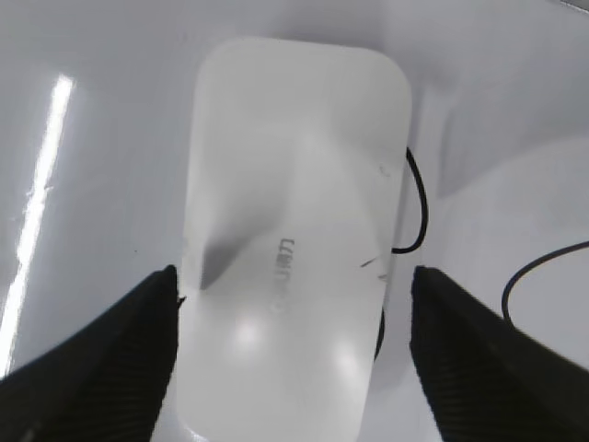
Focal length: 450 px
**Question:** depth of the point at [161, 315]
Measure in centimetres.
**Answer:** The camera is 10.5 centimetres from the point at [161, 315].

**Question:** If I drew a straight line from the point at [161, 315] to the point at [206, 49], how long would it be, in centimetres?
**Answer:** Around 9.0 centimetres, point to point.

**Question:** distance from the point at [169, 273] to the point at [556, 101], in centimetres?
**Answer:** ~12.7 centimetres

